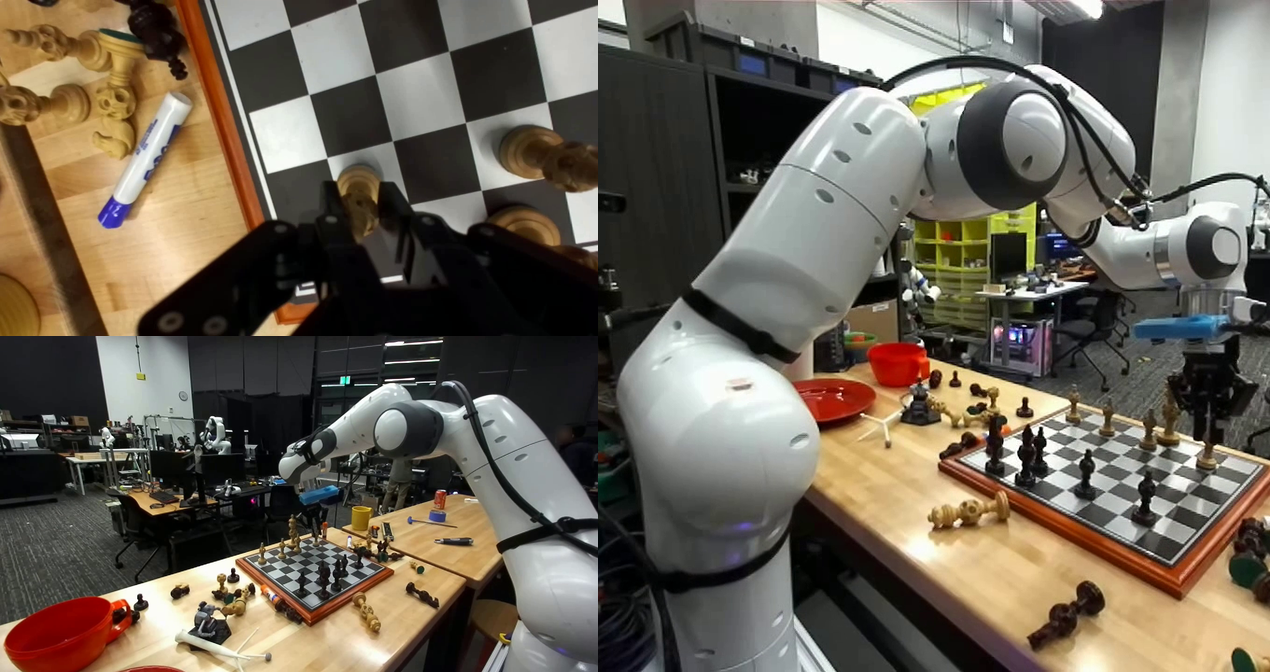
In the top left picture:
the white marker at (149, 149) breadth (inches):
0.7
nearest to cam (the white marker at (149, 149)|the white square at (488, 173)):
white square
